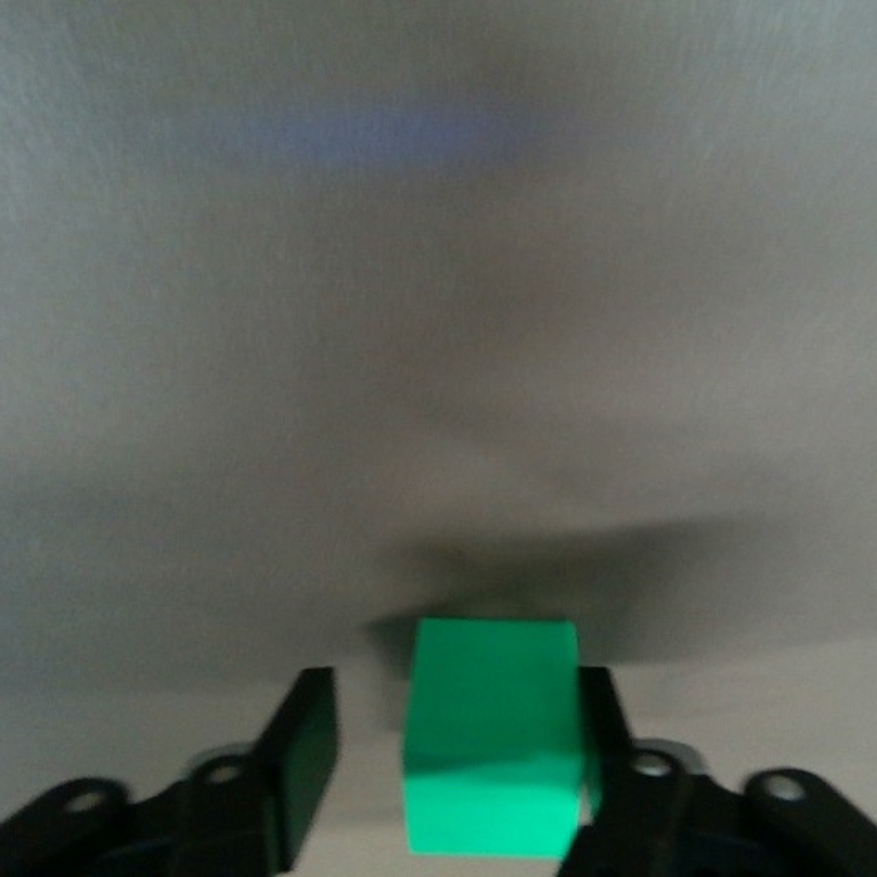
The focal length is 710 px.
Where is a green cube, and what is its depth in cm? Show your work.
Position in the image: (494, 759)
Edges: (406, 735), (582, 740)
Size in pixels = √((582 - 406)² + (740 - 735)²) = 176 px
Real size ≈ 3.4 cm
Depth = focal length × real size / size in pixels = 710 × 3.4 / 176 = 13.7 cm
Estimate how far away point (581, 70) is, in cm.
10.7
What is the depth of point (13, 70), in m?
0.109
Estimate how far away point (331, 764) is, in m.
0.157
